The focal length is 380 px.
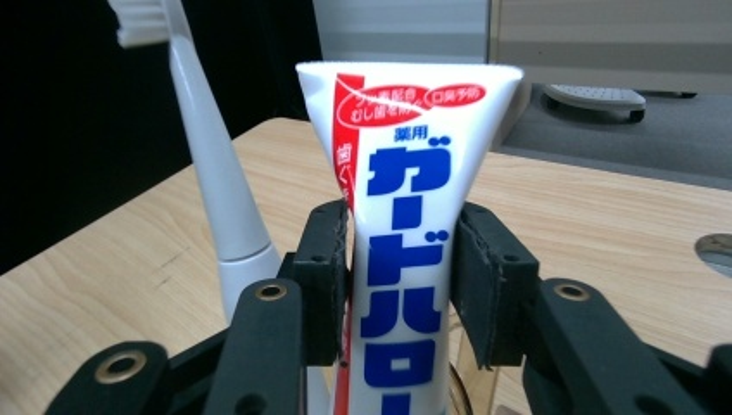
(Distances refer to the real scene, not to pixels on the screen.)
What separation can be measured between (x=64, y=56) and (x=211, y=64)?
0.437 metres

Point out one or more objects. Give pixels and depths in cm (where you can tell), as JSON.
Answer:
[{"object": "white toothpaste tube", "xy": [406, 173], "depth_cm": 8.6}, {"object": "small dark disc", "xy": [717, 251], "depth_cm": 27.0}, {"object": "white toothbrush", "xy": [214, 192]}]

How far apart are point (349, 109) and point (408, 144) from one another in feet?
0.052

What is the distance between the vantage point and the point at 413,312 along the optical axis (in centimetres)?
8.9

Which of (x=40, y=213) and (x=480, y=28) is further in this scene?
(x=480, y=28)

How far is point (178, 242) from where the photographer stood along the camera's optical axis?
362 millimetres

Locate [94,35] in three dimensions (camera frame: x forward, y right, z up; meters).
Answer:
(1.037, -0.755, 0.478)

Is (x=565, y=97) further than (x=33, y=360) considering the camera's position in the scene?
Yes

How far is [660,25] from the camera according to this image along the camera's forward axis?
1.006 m

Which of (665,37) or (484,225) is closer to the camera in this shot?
(484,225)

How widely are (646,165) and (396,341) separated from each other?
162.3 centimetres

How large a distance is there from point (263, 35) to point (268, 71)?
13.6 centimetres

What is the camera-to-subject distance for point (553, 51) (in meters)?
1.174

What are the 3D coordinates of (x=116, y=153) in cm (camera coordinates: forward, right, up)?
(116.4, -77.7, 16.9)

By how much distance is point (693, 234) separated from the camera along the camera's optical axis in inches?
11.04

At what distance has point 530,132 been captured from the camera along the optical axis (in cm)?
165.1

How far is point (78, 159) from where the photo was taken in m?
1.083

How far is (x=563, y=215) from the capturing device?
0.316m
